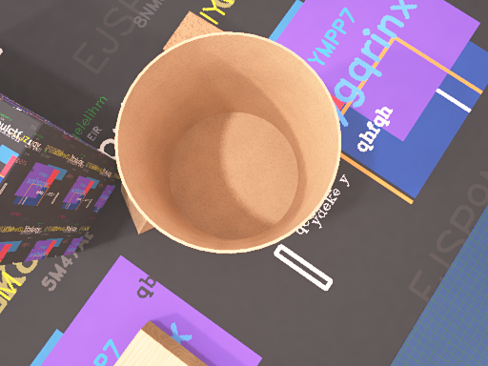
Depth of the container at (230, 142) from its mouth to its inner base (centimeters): 13.4
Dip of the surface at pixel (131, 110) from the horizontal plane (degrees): 90
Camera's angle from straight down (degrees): 7
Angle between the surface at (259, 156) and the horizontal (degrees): 0
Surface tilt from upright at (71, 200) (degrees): 0
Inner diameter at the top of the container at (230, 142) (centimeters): 12.0
